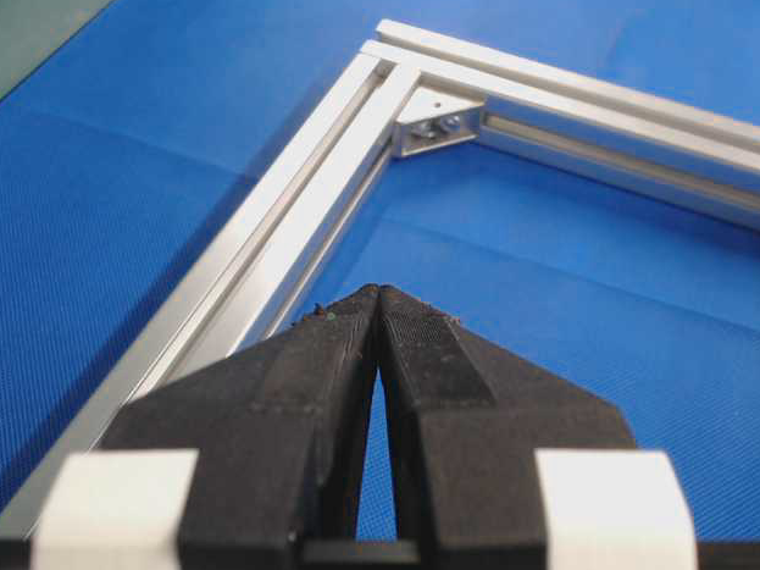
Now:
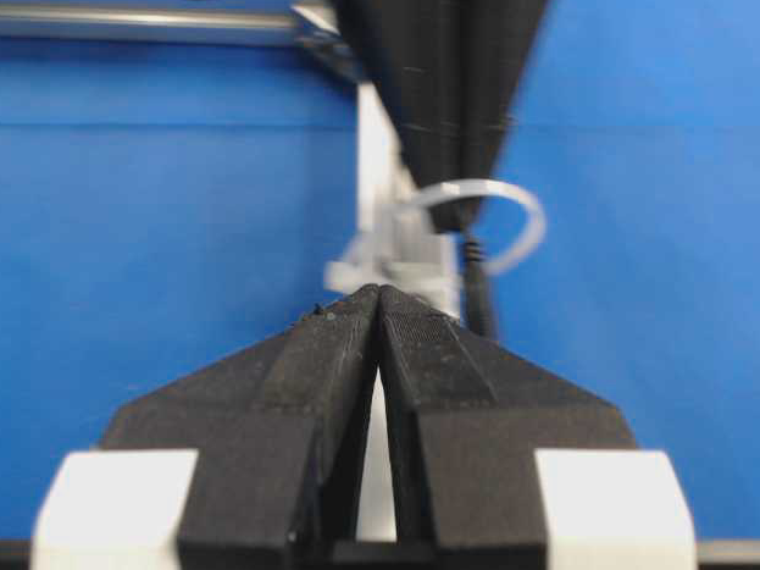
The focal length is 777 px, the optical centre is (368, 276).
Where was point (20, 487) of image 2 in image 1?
out of view
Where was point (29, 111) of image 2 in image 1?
[614, 273]
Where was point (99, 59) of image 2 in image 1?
[684, 229]
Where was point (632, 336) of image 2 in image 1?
out of view
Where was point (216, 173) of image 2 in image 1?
out of view
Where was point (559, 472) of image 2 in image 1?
on the gripper
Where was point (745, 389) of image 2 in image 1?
out of view
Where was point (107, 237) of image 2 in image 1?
[708, 460]
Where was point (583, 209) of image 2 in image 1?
out of view
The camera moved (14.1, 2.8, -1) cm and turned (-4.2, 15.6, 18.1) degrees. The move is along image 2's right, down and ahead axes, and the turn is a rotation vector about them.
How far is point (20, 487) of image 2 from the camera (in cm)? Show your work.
Match in image 1: out of view, so can't triangulate
Depth ≈ 22.1 cm
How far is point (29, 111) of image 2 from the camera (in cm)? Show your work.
Match in image 1: (614, 273)
Lens distortion: small
Without the rotation = (614, 273) rotated by (4.2, -15.6, -18.1) degrees = (377, 177)
Parallax in x = 377 − 29 = 348 px
Pixels from centre = 377 − 368 = 9 px
Depth = (focal length × move right − pixels from centre × move ahead) / parallax = (777 × 14.1 − 9 × (-1)) / 348 = (10955.7 − (-9)) / 348 = 10964.7 / 348 = 31.5 cm
